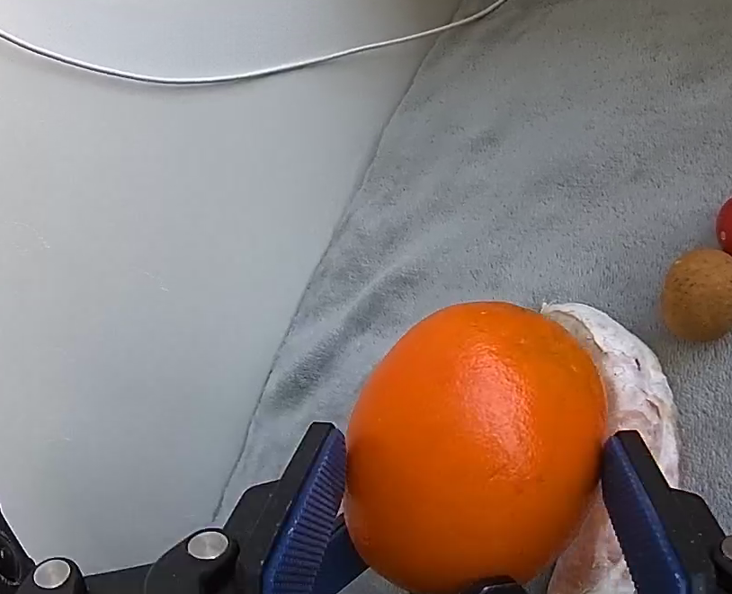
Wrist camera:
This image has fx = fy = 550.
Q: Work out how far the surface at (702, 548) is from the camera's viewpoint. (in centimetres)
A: around 6.7 centimetres
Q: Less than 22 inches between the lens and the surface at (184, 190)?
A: yes
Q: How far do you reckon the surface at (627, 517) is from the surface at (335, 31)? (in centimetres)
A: around 30.1 centimetres
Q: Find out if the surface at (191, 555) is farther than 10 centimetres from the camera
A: no
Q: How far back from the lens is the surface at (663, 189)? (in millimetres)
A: around 180 millimetres
